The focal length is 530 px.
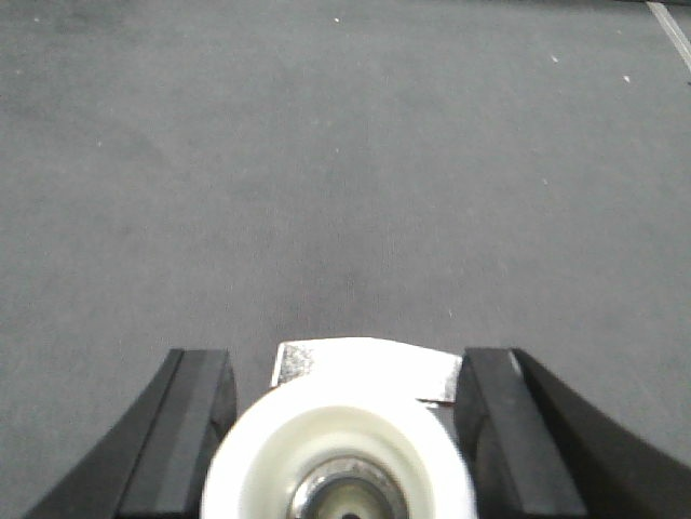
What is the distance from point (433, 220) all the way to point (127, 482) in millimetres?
452

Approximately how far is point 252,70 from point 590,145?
0.403 metres

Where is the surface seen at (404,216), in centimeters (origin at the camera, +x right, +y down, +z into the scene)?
(5.7, -2.4, 50.9)

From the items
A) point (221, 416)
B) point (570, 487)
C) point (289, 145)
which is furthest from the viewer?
point (289, 145)

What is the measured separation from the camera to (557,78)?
680mm

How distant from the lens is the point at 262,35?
71.3 centimetres

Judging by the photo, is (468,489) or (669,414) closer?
(468,489)

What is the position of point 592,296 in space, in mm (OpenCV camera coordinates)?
(209, 46, 454)

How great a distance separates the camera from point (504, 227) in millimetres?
504

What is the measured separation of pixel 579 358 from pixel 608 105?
36.9 centimetres

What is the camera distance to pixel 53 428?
13.85 inches

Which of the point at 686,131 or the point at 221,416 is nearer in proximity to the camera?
the point at 221,416

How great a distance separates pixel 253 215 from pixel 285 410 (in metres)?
0.411

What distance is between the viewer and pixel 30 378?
1.228 feet

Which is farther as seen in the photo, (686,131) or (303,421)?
(686,131)

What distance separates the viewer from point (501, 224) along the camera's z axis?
1.664 ft

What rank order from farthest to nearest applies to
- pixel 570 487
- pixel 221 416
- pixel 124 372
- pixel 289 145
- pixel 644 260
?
pixel 289 145, pixel 644 260, pixel 124 372, pixel 221 416, pixel 570 487

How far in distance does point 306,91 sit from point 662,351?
45.1 cm

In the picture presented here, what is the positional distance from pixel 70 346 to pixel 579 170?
19.73 inches

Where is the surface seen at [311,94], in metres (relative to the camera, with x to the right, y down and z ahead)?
(-0.040, -0.174, 0.634)

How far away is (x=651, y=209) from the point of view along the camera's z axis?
20.78 inches

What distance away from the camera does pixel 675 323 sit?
437mm

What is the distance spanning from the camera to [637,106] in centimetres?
64.6
